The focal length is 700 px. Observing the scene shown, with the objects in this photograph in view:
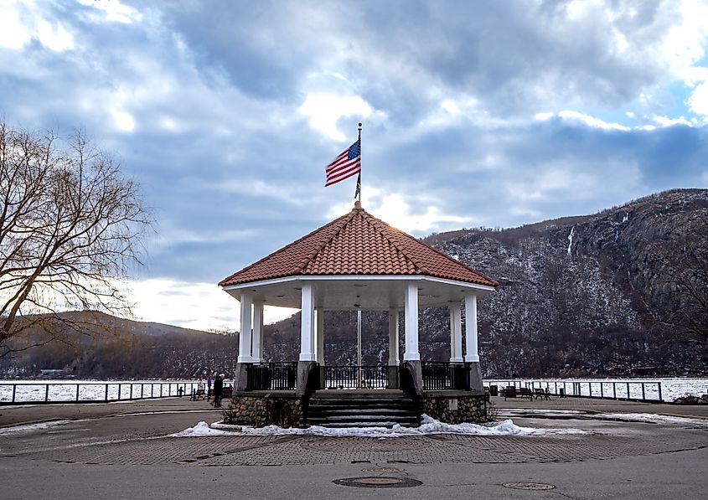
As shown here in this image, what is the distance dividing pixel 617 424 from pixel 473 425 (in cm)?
495

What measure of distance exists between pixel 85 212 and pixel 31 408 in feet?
46.0

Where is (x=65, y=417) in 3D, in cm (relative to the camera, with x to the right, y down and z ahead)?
(-1018, 592, 2464)

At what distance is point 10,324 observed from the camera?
20.5 metres

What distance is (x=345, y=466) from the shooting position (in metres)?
10.6

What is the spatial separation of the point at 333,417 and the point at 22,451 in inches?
273

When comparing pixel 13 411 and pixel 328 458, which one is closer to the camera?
pixel 328 458

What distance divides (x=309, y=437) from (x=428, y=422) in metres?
3.28

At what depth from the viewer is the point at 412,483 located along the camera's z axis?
8875 mm

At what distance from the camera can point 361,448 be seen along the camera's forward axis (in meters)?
13.3

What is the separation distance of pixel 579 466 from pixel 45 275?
16.5 meters

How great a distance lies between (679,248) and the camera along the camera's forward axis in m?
34.7

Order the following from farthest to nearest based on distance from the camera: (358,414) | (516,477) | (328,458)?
(358,414), (328,458), (516,477)

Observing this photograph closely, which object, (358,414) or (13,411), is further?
(13,411)

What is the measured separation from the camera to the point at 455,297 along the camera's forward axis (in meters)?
22.7

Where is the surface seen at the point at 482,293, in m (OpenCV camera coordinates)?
(3.88, 1.32, 21.09)

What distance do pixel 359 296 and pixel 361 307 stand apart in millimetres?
2550

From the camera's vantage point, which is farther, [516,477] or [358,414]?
[358,414]

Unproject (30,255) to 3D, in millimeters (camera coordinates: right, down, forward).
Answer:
(-9654, 175, 20828)

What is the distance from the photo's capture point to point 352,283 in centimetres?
1939

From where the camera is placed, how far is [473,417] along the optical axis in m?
18.9

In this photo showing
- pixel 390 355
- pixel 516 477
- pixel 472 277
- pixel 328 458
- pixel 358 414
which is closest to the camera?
pixel 516 477

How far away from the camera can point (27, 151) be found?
21188 millimetres
